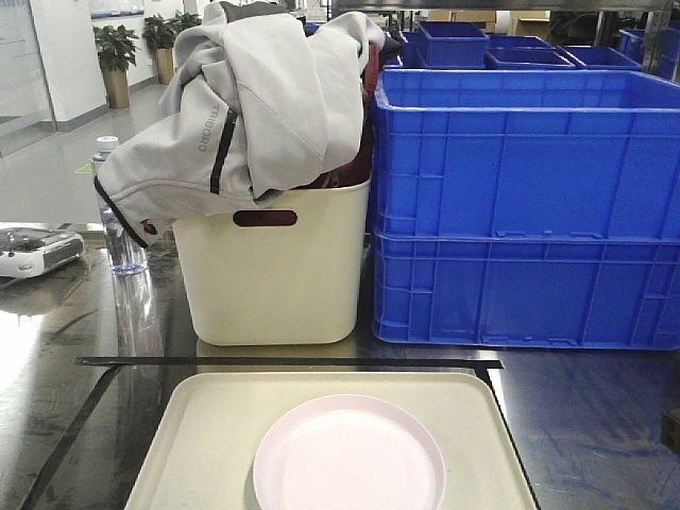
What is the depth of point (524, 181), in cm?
62.4
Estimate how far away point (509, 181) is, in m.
0.62
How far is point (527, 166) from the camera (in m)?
0.62
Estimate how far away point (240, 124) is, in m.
0.50
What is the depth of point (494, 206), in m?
0.63
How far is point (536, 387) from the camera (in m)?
0.65
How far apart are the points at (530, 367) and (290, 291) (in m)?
0.33
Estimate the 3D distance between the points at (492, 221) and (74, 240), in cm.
73.6
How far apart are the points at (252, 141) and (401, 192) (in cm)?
21.1
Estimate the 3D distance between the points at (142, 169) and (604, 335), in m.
0.61
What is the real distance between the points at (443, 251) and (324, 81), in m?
0.25
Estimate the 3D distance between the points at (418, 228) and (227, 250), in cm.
23.6
